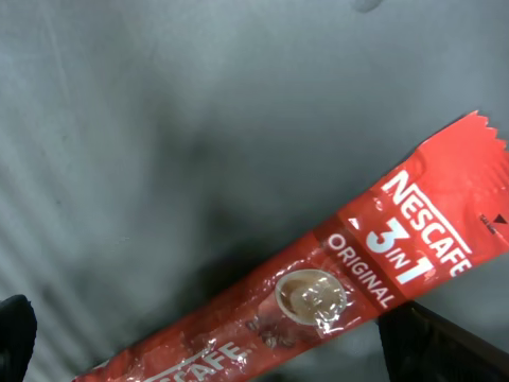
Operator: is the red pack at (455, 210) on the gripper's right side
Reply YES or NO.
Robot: YES
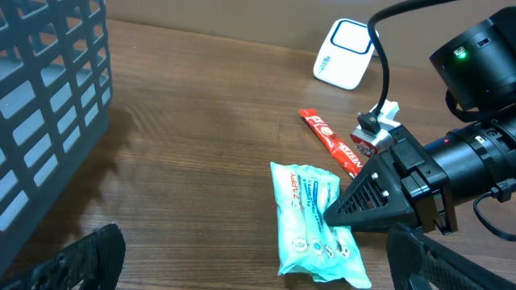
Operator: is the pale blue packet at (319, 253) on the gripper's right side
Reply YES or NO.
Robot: YES
